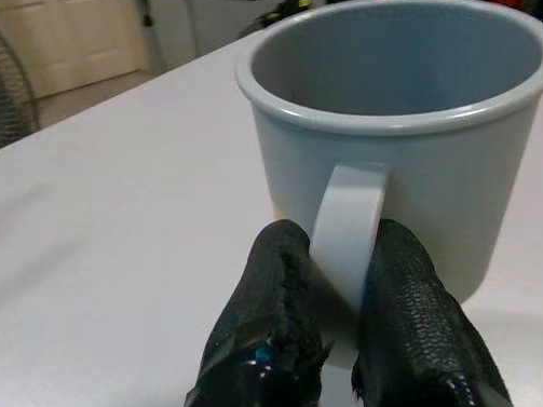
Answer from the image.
1. What's the distance from my viewpoint to pixel (35, 241) in centimetres? Leave out the unit.
30.4
2. Pixel (0, 395) is it farther from camera than pixel (333, 230)?
Yes
3. So how far away from us is pixel (337, 331) in this picture in centimetres? Leave out the unit.
7.8
4. please estimate depth for pixel (290, 152)
Measure in centimetres. Leave out the unit.
9.9
